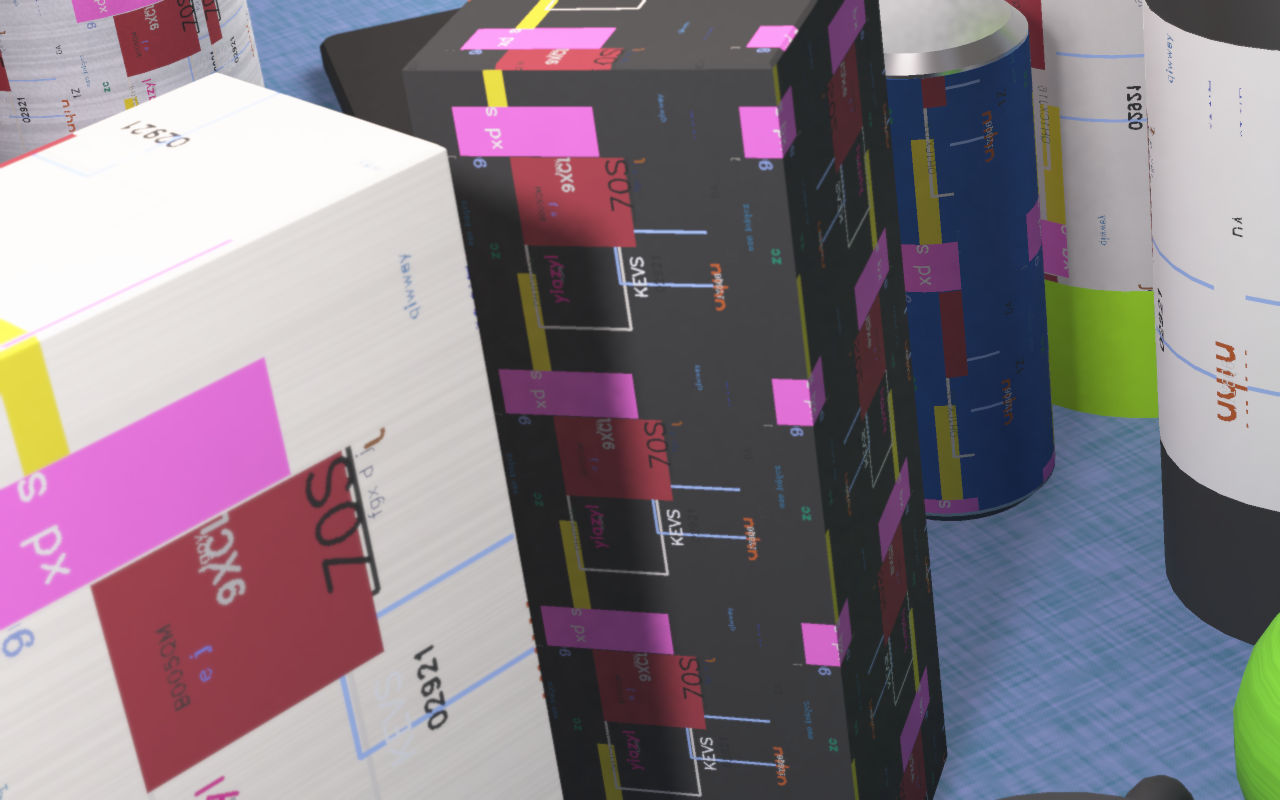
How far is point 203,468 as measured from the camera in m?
0.383

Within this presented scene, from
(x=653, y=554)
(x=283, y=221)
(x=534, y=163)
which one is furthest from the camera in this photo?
(x=653, y=554)

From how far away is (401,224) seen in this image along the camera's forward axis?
396mm

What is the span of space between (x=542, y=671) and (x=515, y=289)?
88mm

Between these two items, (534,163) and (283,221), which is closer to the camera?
(283,221)

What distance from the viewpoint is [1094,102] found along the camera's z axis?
689 millimetres

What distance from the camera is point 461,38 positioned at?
479 mm

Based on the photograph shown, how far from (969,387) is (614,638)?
0.600 feet

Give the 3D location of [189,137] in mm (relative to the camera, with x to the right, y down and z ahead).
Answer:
(-72, -42, 414)

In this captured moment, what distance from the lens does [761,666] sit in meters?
0.514

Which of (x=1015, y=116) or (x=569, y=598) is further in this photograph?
(x=1015, y=116)

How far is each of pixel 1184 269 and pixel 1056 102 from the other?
0.109m

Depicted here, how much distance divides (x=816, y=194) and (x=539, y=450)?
0.245 feet

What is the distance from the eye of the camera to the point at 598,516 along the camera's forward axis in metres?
0.508

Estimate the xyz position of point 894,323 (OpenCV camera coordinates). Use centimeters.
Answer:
(5.3, -1.6, 54.1)

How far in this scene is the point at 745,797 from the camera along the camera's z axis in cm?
53.2

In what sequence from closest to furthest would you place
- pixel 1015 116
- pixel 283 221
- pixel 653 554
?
pixel 283 221
pixel 653 554
pixel 1015 116

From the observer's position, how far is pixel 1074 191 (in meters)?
0.705

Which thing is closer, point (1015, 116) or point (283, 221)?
point (283, 221)

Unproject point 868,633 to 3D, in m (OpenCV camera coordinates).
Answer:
(0.046, 0.047, 0.529)

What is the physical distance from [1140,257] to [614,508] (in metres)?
0.253

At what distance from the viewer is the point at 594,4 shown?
0.486 metres

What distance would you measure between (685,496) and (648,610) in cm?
2.9
